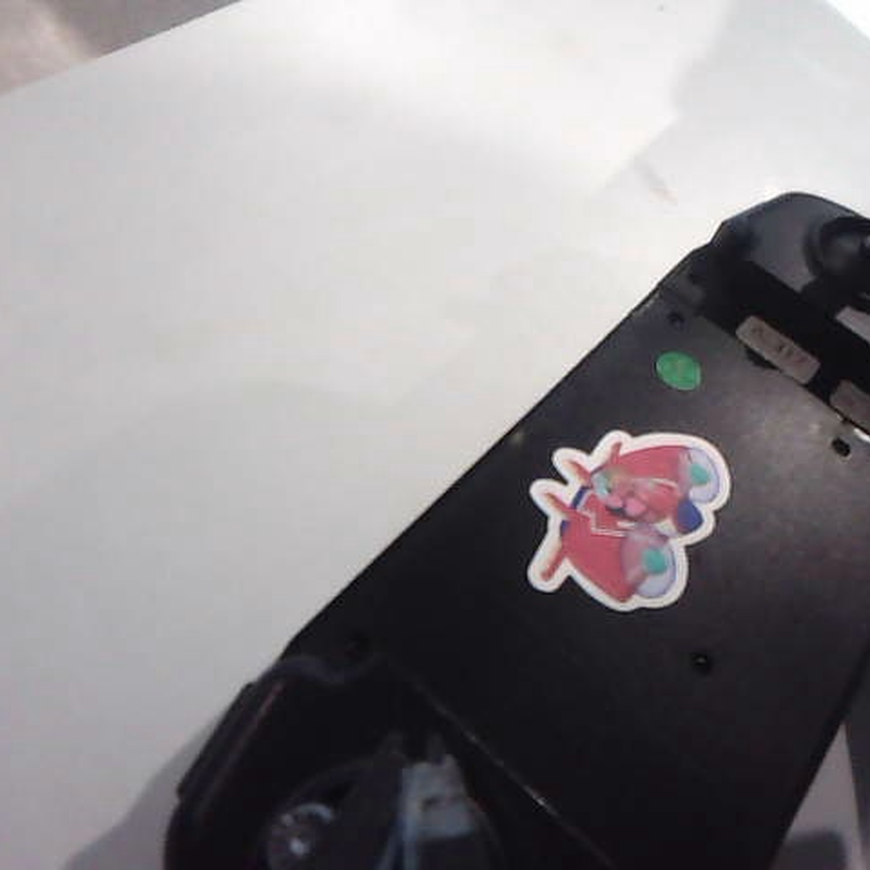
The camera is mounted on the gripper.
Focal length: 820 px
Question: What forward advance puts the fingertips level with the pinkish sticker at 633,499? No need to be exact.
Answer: Looks like 8 centimeters.

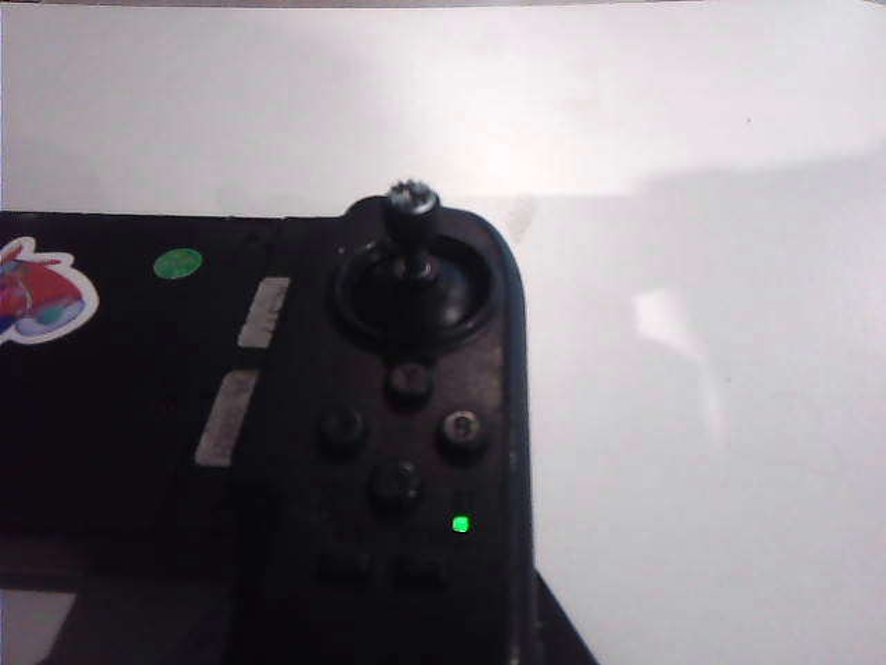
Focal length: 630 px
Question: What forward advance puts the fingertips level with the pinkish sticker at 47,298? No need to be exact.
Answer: Looks like 5 centimeters.

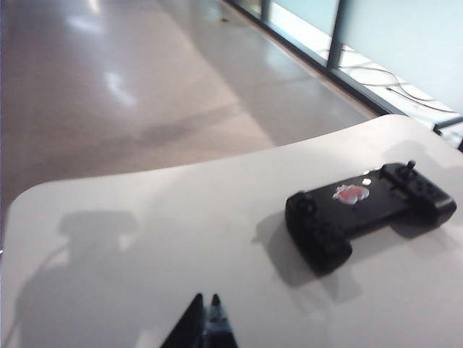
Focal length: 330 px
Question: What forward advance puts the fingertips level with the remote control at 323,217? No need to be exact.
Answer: Looks like 28 centimeters.

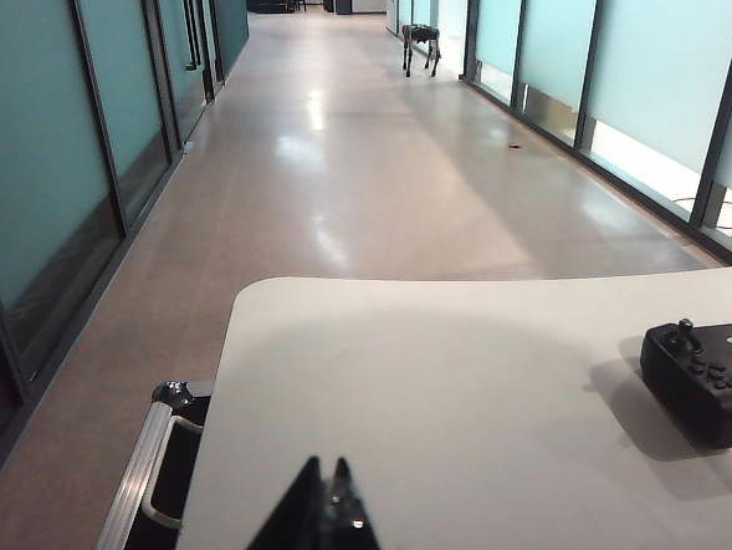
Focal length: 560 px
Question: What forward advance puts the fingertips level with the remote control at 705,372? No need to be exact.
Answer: Looks like 27 centimeters.

